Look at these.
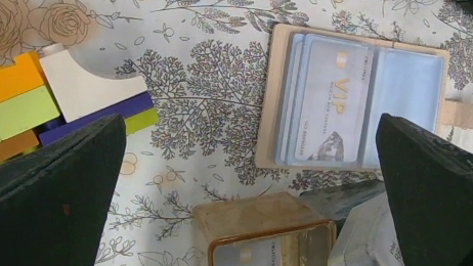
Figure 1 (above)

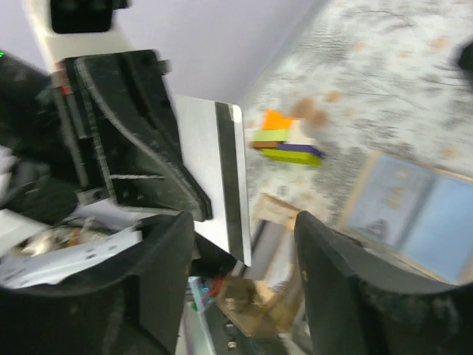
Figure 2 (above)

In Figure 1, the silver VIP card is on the right.
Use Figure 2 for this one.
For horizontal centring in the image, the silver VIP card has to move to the left.
